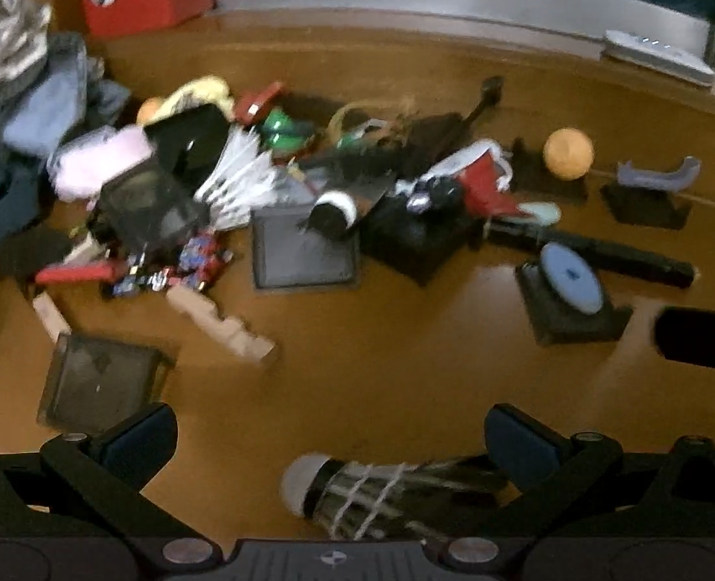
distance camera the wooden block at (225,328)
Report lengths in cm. 24.4 centimeters
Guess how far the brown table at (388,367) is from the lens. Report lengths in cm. 23.8 centimeters
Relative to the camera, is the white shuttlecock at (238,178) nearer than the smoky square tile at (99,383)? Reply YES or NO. NO
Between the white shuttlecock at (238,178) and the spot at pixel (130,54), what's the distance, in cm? 26.2 centimeters
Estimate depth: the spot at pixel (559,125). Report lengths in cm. 35.6 centimeters
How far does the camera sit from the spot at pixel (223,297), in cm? 27.4 centimeters
